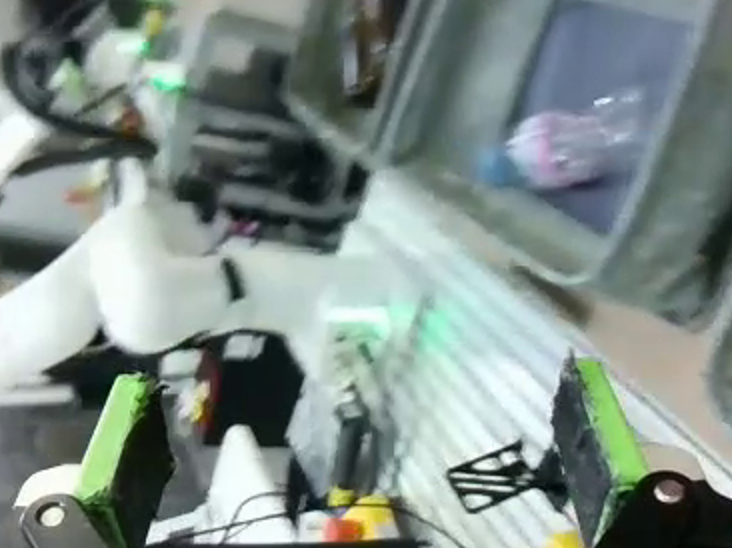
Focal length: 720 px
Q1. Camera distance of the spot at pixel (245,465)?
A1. Roughly 115 centimetres.

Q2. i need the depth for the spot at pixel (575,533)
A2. Roughly 64 centimetres.

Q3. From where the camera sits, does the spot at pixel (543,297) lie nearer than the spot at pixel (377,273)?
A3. Yes.

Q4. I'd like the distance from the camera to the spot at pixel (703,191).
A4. Roughly 36 centimetres.

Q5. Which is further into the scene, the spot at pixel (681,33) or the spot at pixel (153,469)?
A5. The spot at pixel (681,33).

